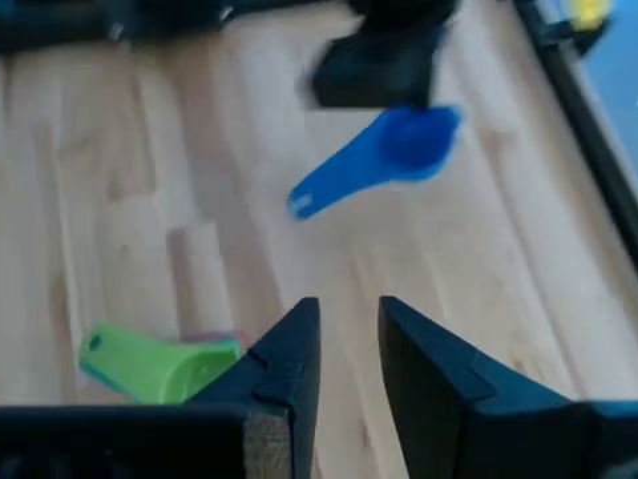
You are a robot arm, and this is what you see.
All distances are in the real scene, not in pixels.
What distance is there between point <362, 300> and point <15, 165>? Answer: 34.1 cm
Tell me the distance between the camera and point <15, 165>. Answer: 39.2 cm
What is the distance between the camera and point <362, 300>? Answer: 37.5 cm
I want the one farther from the camera, point <484, 116> or point <605, 343>. Answer: point <484, 116>
What depth does the camera see point <134, 124> at? Answer: 41.1 cm
Does the gap between the lens and point <441, 224> exceed 70 cm? (yes/no) Answer: no
